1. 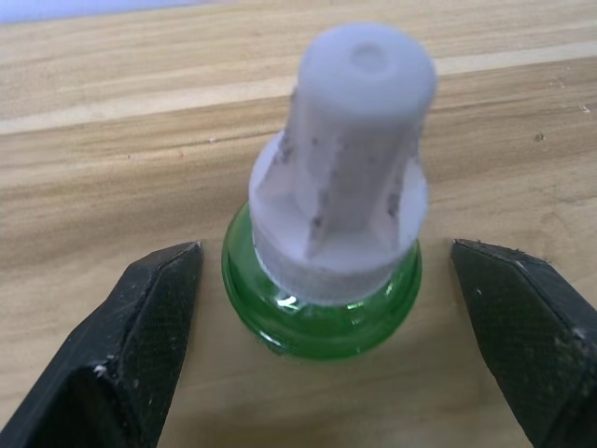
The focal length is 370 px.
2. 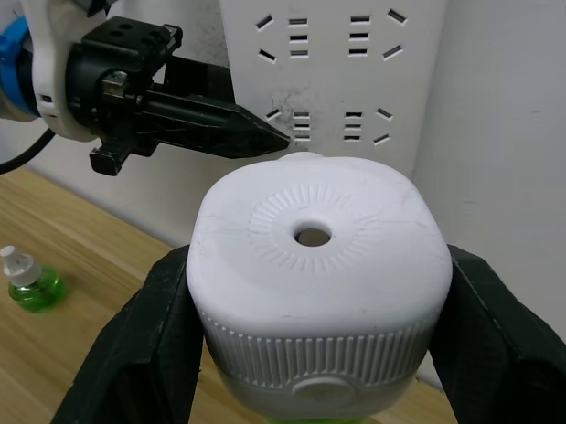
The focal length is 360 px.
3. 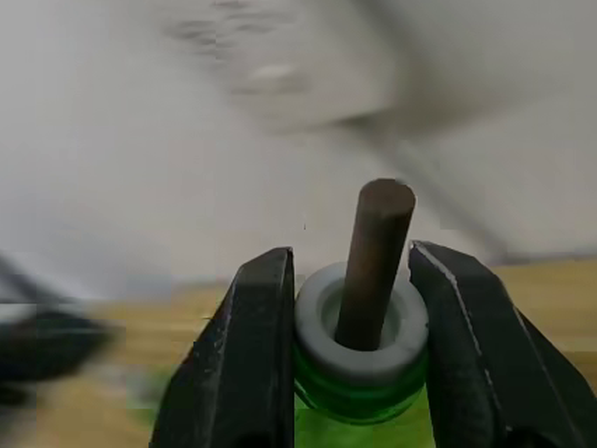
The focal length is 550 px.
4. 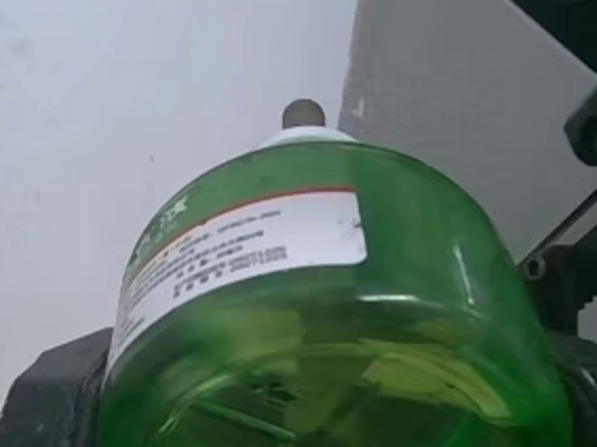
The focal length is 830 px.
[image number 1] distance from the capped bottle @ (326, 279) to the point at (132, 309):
3.4 cm
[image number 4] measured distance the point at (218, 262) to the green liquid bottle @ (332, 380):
1.4 cm
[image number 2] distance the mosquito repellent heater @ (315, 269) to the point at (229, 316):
1.9 cm
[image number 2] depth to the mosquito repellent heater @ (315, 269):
7.1 cm
